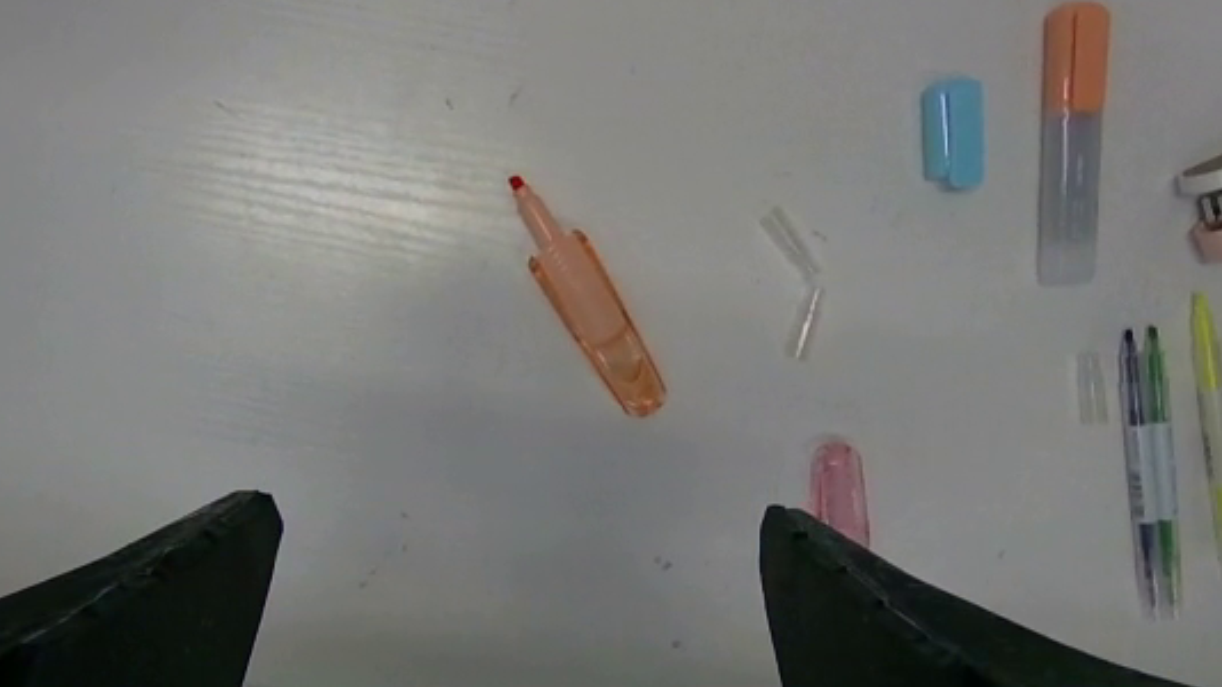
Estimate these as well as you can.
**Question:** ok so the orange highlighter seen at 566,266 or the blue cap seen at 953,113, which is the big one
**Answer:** the orange highlighter

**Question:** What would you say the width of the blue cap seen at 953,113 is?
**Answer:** ~0.024 m

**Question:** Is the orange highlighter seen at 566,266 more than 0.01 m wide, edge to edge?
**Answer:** yes

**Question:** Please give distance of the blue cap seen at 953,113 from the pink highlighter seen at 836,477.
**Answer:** ~0.162 m

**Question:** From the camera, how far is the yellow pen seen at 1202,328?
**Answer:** ~0.416 m

